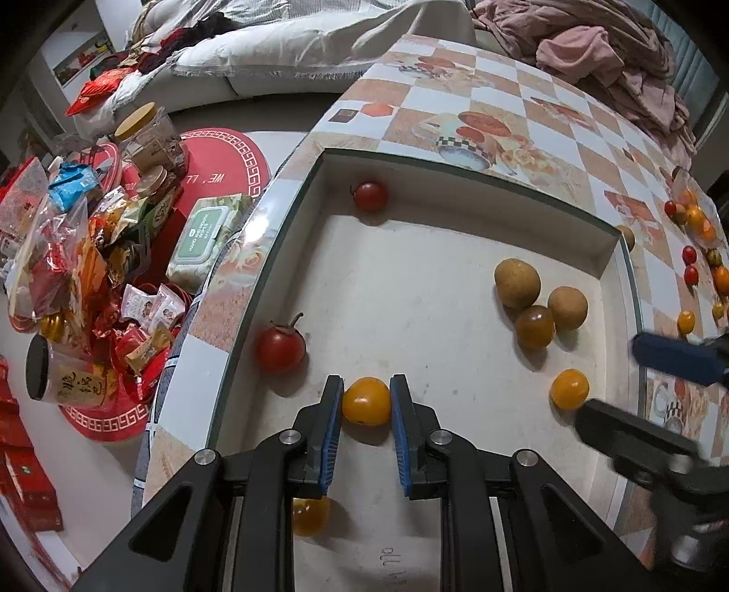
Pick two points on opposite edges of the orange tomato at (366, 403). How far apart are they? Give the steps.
Actual size: about 2.1 cm
Opposite edges: (366, 376), (366, 426)
Size in the image = 426 - 376 = 50 px
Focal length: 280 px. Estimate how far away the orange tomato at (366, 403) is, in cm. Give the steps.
Distance = focal length * actual size / size in the image = 280 * 2.1 / 50 = 11.8 cm
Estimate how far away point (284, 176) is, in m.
0.188
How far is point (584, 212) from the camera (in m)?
0.133
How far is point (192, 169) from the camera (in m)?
0.478
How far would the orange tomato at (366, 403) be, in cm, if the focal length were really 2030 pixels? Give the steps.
Distance = focal length * actual size / size in the image = 2030 * 2.1 / 50 = 85.3 cm
